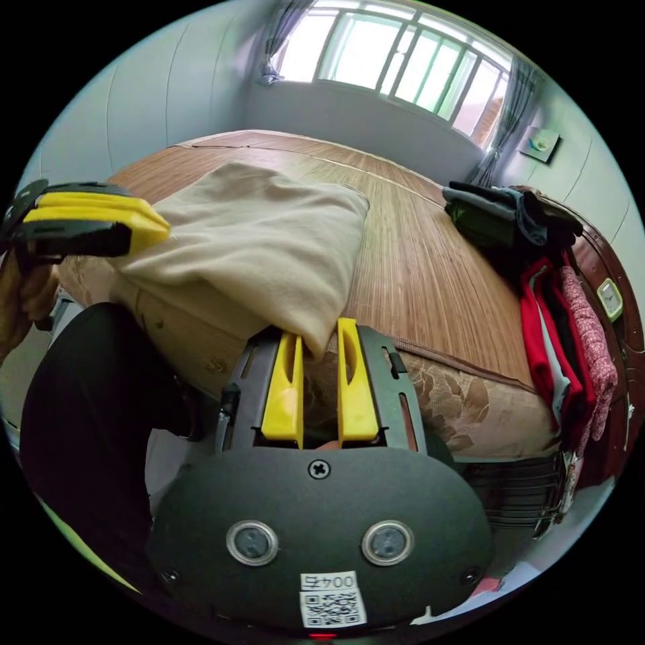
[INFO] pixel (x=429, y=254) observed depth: 35.8 centimeters
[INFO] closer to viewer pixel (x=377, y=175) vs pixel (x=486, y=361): pixel (x=486, y=361)
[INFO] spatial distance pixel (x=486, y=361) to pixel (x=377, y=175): 83.6 centimeters
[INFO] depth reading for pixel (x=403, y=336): 21.7 centimeters
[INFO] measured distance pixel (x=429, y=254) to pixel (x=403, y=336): 26.2 centimeters
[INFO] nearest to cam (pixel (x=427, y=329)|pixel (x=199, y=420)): pixel (x=427, y=329)
